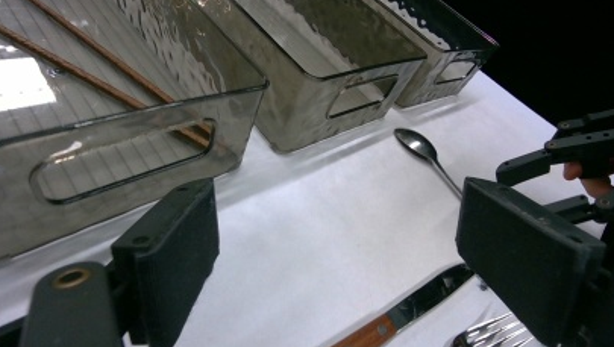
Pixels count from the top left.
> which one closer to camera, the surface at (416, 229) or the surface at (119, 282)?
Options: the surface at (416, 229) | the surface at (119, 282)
the surface at (119, 282)
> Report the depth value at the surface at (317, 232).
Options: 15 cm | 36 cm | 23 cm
23 cm
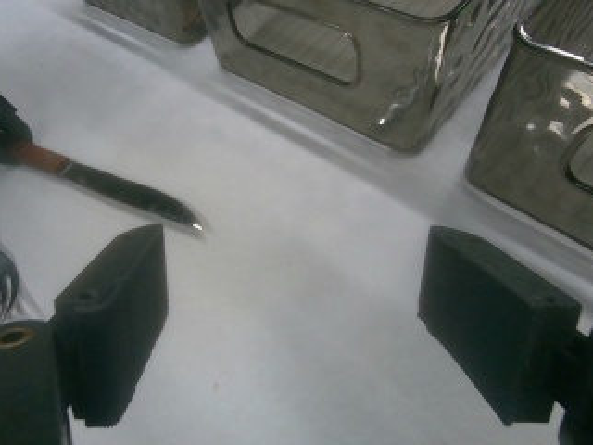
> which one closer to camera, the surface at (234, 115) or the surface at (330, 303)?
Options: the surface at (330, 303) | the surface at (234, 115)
the surface at (330, 303)
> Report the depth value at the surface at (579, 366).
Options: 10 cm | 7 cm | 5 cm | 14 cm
7 cm
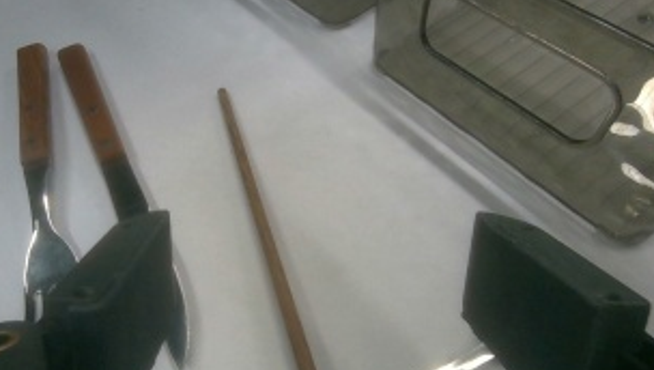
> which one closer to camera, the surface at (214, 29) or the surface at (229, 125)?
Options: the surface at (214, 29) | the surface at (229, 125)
the surface at (229, 125)
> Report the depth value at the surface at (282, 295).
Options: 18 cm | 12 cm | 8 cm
18 cm
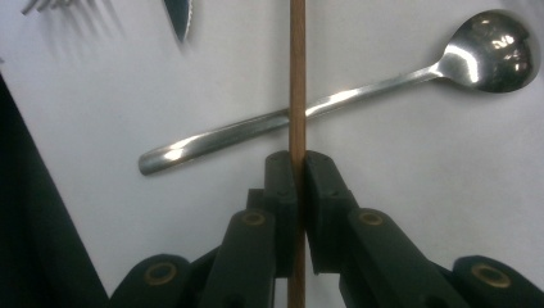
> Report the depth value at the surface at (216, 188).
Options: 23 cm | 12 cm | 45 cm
12 cm
